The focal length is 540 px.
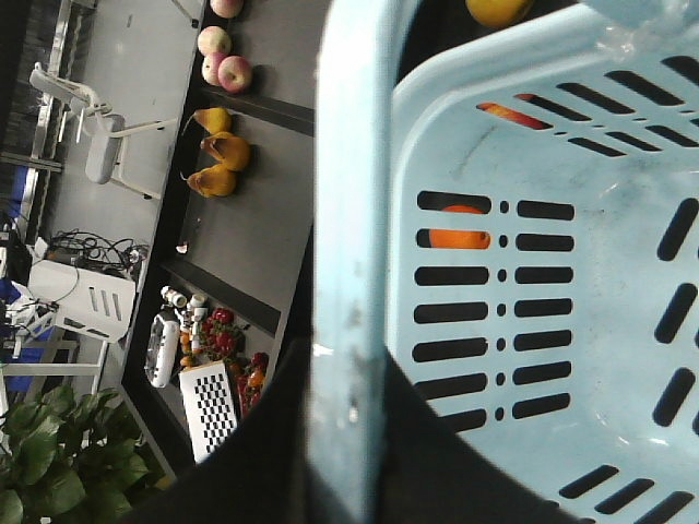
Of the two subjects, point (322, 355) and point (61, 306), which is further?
point (61, 306)

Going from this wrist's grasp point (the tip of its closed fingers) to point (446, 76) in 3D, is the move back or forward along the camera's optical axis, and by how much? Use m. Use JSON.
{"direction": "forward", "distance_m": 0.083}

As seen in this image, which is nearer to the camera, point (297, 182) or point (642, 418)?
point (642, 418)

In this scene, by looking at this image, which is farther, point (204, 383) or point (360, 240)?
point (204, 383)

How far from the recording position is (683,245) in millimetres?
272

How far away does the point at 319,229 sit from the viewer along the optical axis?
0.09 metres

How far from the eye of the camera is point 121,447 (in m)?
2.08

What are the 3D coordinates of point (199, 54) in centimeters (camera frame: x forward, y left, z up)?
(135.6, 34.5, 46.4)

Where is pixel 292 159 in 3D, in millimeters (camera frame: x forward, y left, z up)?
(1082, 91, 160)

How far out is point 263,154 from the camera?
117.5 cm

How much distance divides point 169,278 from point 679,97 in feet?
4.51

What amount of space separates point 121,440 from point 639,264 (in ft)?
7.30

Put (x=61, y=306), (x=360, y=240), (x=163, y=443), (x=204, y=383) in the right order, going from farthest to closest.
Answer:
(x=61, y=306), (x=163, y=443), (x=204, y=383), (x=360, y=240)

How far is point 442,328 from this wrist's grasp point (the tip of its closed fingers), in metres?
0.14

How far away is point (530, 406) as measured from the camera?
28.5 cm

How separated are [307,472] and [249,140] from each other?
3.901ft

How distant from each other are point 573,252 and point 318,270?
24.8cm

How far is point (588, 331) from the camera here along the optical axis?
30.3 centimetres

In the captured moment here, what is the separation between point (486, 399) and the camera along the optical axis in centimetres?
27.0

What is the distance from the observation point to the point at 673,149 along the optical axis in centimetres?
24.9

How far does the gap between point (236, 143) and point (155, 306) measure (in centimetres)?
53.0

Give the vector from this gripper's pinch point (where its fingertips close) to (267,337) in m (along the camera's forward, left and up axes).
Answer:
(0.935, 0.138, -0.161)

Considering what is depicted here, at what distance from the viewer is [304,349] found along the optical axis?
0.351 feet

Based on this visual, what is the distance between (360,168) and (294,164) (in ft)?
3.28

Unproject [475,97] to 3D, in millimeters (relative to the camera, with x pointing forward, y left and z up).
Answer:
(209, -53, 55)

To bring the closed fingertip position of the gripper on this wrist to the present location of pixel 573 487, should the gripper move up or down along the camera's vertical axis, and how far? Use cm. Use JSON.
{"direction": "down", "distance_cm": 9.0}

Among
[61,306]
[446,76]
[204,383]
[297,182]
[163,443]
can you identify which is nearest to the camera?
[446,76]
